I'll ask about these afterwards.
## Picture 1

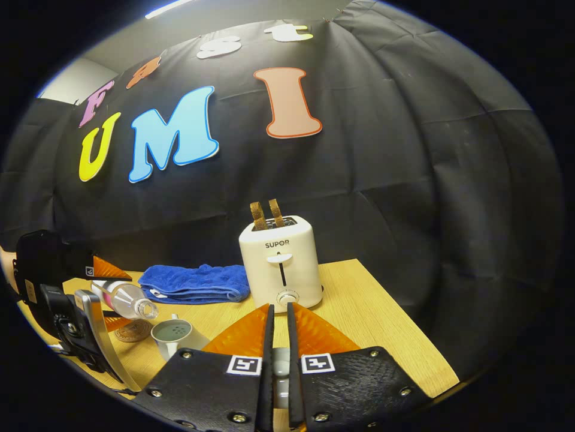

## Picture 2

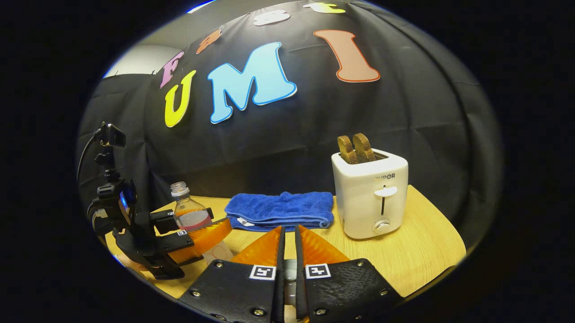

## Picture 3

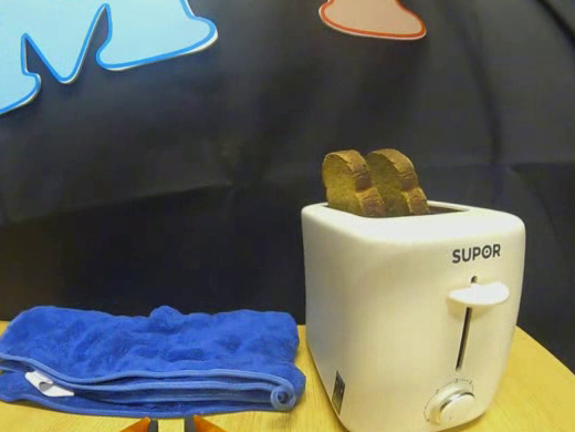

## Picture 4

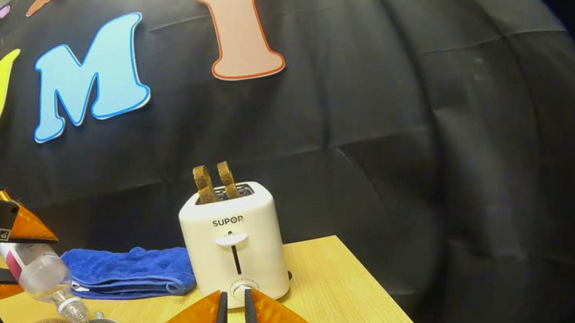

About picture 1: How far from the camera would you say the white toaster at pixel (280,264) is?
approx. 27.4 cm
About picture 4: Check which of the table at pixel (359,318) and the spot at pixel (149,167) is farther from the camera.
the spot at pixel (149,167)
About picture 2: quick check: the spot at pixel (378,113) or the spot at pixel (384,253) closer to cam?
the spot at pixel (384,253)
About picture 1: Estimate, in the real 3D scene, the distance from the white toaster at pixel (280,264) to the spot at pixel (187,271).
approx. 34.6 cm
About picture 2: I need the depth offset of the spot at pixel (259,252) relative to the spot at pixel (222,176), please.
approx. -45.3 cm
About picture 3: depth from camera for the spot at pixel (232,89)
approx. 37.8 cm
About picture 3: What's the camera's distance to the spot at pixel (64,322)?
approx. 32.9 cm
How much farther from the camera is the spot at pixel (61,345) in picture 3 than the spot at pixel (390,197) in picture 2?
11.0 cm
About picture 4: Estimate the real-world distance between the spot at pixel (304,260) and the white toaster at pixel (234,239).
approx. 21.5 cm
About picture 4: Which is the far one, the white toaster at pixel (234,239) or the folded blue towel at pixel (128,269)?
the folded blue towel
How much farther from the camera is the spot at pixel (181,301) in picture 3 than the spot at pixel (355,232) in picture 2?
18.6 cm
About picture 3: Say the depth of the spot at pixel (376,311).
approx. 18.3 cm
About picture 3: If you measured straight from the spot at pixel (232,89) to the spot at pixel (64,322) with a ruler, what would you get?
approx. 36.7 cm
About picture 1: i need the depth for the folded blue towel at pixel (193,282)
approx. 39.3 cm
